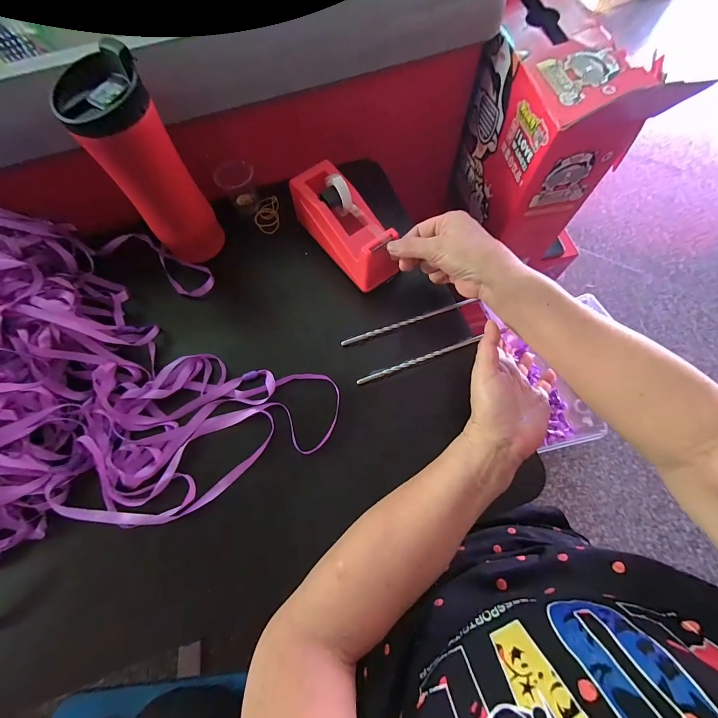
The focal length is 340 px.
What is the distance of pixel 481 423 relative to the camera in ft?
0.976

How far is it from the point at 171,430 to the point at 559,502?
112.0cm

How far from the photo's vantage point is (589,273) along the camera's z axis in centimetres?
133.0

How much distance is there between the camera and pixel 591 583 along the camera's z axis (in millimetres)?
286

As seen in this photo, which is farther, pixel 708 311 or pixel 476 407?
pixel 708 311

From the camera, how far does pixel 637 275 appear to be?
1.334 metres

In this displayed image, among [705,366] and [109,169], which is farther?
[705,366]

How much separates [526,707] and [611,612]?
0.081 m

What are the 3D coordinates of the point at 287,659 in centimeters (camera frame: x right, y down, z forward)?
(-4.8, 20.3, 22.7)

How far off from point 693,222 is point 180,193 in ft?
6.597

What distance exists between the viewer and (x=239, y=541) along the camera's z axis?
105.8 centimetres

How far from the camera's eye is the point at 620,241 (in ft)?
4.618

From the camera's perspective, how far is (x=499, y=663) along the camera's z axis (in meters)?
0.227

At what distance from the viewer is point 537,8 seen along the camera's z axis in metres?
0.420

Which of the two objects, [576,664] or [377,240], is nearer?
[576,664]

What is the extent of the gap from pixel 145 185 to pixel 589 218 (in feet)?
5.508

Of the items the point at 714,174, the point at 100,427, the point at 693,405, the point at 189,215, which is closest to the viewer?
the point at 693,405

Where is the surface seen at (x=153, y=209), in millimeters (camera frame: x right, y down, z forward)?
(-224, -163, 365)

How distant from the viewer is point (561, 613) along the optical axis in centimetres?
23.0

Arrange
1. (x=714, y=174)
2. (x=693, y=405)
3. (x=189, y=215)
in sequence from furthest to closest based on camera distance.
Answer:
(x=714, y=174) > (x=189, y=215) > (x=693, y=405)

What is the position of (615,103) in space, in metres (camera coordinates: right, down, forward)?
(0.246, -0.246, 0.323)

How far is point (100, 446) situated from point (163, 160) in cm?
29.8

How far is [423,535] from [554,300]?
0.224 metres
